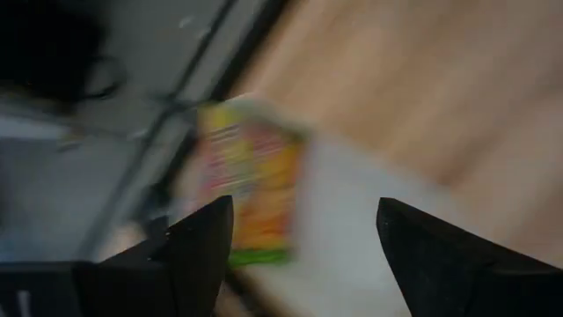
From where the camera is, is the spot at pixel (190,269) the more distant one compared to the spot at pixel (186,106)?

No.

Give the depth of the spot at pixel (276,277) relative to the camera. In cm, please. Reply in plain English.

About 30.0cm.

Work out how far the spot at pixel (84,19) is from the camera's viewpoint. In cm, please. Reply in plain English.

About 191.6cm.

Which is closer to where the photo was taken from, the spot at pixel (237,198) or the spot at pixel (389,176)? Reply in plain English.

The spot at pixel (389,176), it seems.

How far are the spot at pixel (237,198) and the spot at pixel (190,269) from each other, in cm? Reply in plain English.

Looks like 26.4cm.

distance from camera to the spot at pixel (318,267), in cm? Reply in plain English.

Approximately 28.0cm.

